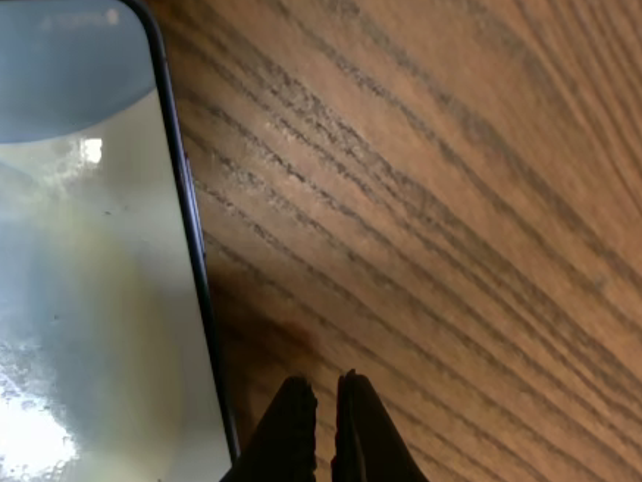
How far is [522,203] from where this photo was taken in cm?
11.7

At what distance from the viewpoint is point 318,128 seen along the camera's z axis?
0.322 ft

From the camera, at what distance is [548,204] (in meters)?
0.120

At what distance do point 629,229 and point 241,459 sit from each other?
0.390ft

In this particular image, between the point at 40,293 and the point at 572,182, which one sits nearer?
the point at 40,293

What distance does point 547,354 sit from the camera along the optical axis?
0.430 feet

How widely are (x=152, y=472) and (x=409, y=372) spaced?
0.207ft

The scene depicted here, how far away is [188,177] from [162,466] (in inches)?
2.51

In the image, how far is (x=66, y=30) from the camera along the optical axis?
81mm

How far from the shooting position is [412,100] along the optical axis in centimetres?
10.3

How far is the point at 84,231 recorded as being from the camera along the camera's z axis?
0.089 metres

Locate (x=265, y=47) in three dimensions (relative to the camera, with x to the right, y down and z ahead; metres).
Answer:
(-0.011, -0.037, 0.091)

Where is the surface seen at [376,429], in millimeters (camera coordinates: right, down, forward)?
(8, 29, 73)

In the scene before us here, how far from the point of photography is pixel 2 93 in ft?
0.263

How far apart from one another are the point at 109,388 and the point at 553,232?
11.0 cm

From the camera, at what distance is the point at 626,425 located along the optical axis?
148 millimetres

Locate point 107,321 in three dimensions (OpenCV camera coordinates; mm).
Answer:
(-42, 16, 94)

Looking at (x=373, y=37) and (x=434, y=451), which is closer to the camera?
(x=373, y=37)

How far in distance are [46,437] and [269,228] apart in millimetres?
62

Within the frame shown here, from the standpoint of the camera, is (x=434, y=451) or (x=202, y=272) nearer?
(x=202, y=272)

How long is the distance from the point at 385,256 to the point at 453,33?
0.051m
